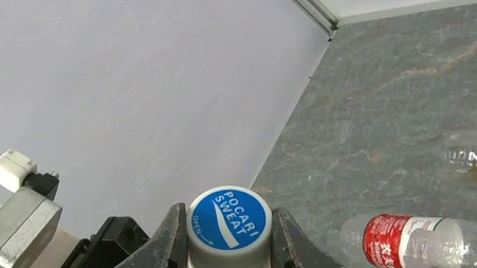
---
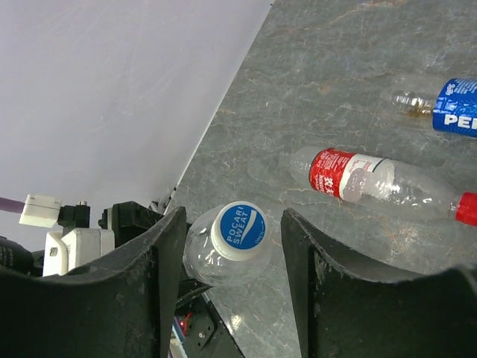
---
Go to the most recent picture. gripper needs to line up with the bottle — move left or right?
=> right
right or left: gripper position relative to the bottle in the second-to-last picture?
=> left
